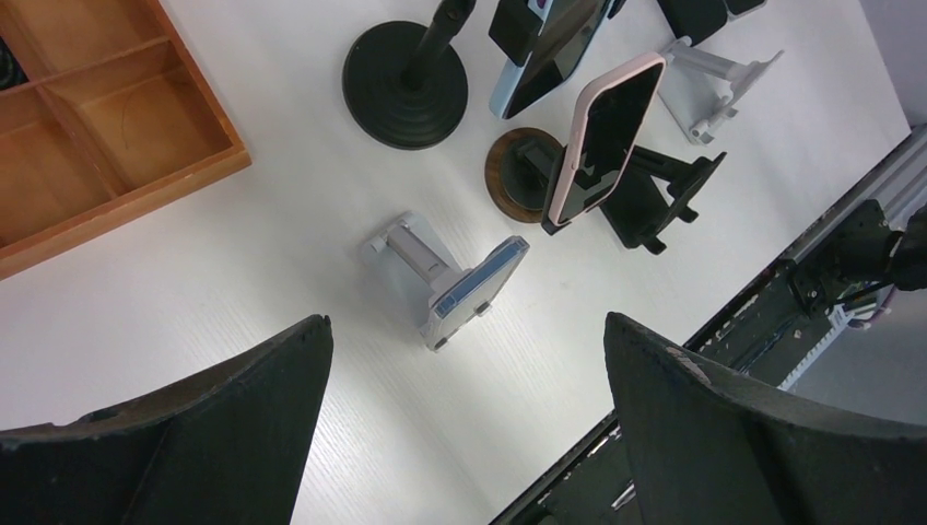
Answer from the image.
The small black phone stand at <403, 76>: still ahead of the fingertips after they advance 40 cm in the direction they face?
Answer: No
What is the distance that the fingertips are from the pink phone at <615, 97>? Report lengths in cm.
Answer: 23.0 cm
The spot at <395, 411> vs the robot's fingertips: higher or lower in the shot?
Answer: Lower
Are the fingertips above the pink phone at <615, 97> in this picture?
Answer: No
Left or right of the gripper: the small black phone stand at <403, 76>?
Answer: Left
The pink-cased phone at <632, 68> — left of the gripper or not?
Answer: No
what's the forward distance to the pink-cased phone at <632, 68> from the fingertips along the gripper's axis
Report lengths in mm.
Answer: 211 mm
